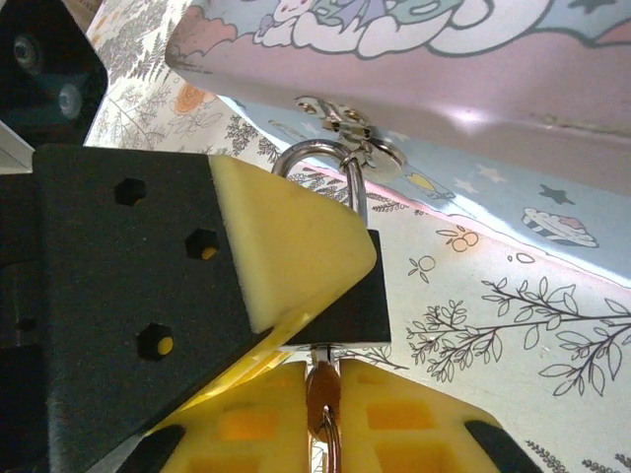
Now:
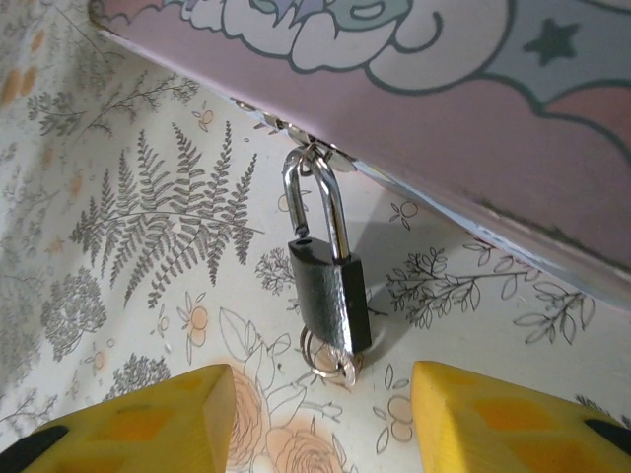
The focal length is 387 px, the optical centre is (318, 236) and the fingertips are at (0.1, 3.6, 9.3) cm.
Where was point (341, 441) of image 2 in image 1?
out of view
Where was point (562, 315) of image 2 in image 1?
[589, 365]
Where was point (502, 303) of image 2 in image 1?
[525, 353]
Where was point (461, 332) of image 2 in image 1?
[485, 385]
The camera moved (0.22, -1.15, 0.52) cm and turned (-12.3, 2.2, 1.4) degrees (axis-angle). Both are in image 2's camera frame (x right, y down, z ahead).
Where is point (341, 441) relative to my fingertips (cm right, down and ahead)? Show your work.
In image 1: out of view, so can't triangulate
Depth by eye ≈ 12.8 cm
Right of the camera = (x - centre x) × depth / focal length = (341 - 318) × 12.8 / 387 = 0.8 cm
Down from the camera = (y - centre y) × depth / focal length = (441 - 236) × 12.8 / 387 = 6.8 cm
Offset = (right, down, depth) - fingertips = (0.8, 6.8, 12.8) - (0.1, 3.6, 9.3) = (0.7, 3.2, 3.5) cm
If I closed now, would that point be between the fingertips? no
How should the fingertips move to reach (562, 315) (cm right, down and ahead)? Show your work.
In image 1: (589, 365)
Lens distortion: small
Corrected for the turn = (589, 365) rotated by (12.3, -2.2, -1.4) degrees = (558, 270)
Parallax in y = 270 - 315 = -45 px
Pixels from centre = 270 - 236 = 34 px
Depth = (focal length × move down - pixels from centre × move ahead) / parallax = (387 × (-1.15) - 34 × 0.52) / (-45) = (-445.05 - 17.68) / (-45) = -462.73 / (-45) = 10.3 cm
Right of the camera = (x - centre x) × depth / focal length = (562 - 318) × 10.3 / 387 = 6.5 cm
Down from the camera = (y - centre y) × depth / focal length = (315 - 236) × 10.3 / 387 = 2.1 cm
Offset = (right, down, depth) - fingertips = (6.5, 2.1, 10.3) - (0.1, 3.6, 9.3) = (6.4, -1.5, 1.0) cm
If I closed now, would that point be between the fingertips? no
